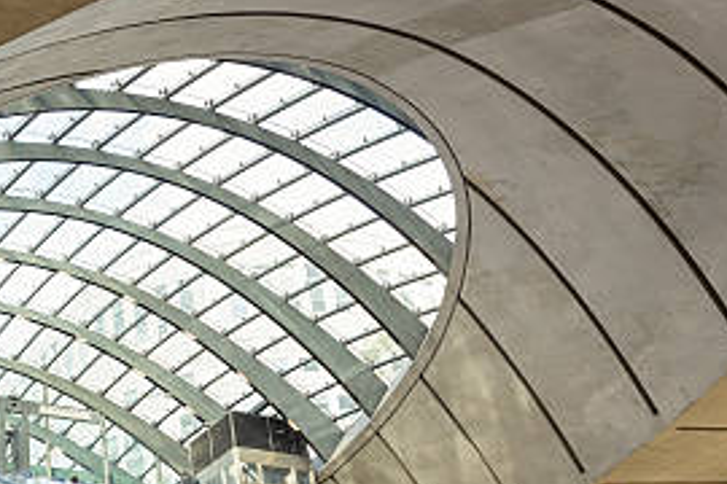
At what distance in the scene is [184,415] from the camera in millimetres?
42948

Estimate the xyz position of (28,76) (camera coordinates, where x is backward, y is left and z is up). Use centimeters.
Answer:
(-1033, 308, 154)

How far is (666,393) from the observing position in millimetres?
17002

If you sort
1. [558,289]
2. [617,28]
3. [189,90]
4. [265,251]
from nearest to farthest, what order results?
[617,28] → [558,289] → [189,90] → [265,251]

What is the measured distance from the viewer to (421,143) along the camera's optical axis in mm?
26886

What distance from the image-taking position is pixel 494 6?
13.8 meters

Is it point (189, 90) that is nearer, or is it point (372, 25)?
point (372, 25)

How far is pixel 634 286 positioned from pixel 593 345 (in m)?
1.59

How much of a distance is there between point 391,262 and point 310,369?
686cm

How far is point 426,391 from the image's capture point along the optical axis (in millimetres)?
22776

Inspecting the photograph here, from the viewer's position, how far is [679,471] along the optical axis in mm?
19113

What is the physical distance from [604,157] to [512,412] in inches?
241

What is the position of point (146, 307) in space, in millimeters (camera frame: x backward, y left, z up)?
(-39044, 7510, -2267)

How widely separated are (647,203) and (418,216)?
12827 millimetres

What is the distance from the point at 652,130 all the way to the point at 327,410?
22.8m

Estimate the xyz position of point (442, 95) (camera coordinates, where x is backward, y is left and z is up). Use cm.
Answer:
(-1703, -109, 209)

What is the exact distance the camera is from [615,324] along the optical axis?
17566 mm

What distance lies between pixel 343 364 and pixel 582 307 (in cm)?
1697

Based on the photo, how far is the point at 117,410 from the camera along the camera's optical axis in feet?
146

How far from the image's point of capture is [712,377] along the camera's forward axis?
52.5ft

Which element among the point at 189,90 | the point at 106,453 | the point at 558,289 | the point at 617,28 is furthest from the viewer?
the point at 106,453

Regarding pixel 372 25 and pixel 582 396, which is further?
pixel 582 396

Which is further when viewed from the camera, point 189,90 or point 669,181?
point 189,90
